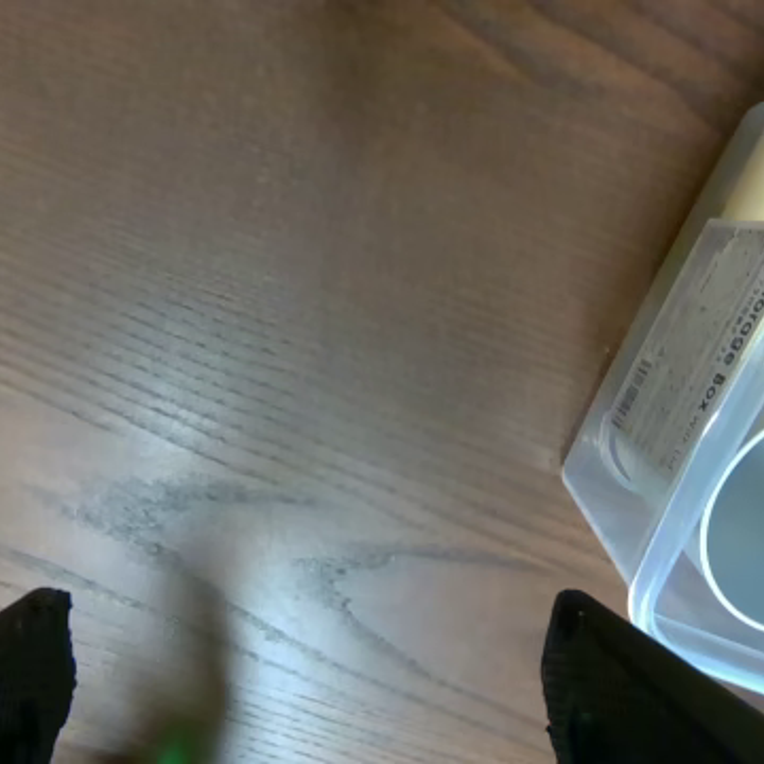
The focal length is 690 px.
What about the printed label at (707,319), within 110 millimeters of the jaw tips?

no

